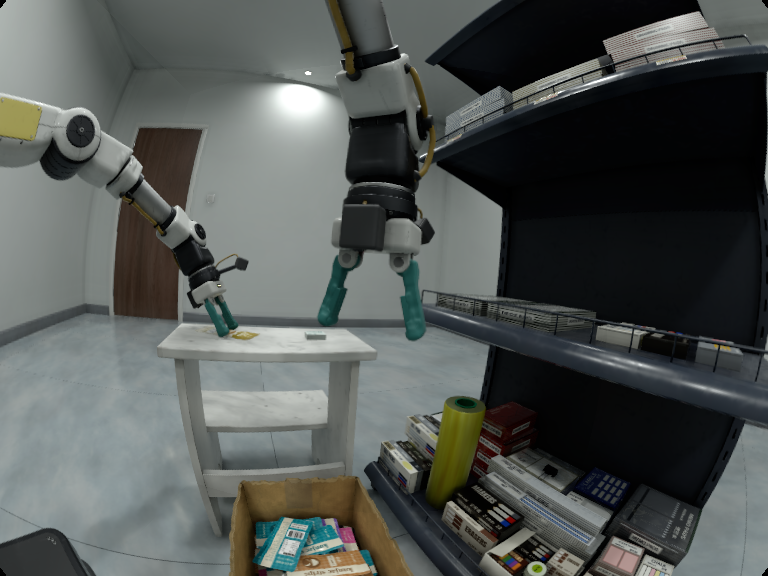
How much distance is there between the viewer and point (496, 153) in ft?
1.960

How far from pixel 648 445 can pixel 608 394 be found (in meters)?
0.172

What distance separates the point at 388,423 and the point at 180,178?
2.876 metres

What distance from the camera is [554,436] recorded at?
61.3 cm

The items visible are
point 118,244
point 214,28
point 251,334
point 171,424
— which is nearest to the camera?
point 251,334

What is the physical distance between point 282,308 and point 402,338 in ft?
4.187

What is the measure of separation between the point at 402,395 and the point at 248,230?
85.86 inches

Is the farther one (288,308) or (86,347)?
(288,308)

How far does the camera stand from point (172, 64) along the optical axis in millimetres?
1850

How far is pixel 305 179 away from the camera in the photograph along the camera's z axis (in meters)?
2.809

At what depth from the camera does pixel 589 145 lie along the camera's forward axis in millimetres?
439

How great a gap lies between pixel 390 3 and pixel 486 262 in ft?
8.758

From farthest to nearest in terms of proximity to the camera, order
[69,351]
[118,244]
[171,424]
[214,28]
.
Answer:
1. [118,244]
2. [214,28]
3. [69,351]
4. [171,424]

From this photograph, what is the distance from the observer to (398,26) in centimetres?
173.2

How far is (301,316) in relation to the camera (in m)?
2.933

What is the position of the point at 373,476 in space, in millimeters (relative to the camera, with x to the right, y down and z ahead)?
(-29, 514, 664)

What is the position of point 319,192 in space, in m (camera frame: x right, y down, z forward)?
(-0.689, -1.020, 2.891)

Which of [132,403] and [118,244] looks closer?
[132,403]

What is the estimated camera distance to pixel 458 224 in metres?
3.371

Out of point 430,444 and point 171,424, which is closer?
point 430,444

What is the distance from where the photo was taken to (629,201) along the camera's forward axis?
47.4cm

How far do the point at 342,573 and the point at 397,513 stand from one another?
0.283 meters

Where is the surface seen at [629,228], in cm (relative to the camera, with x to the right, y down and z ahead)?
(56.7, -13.8, 48.0)
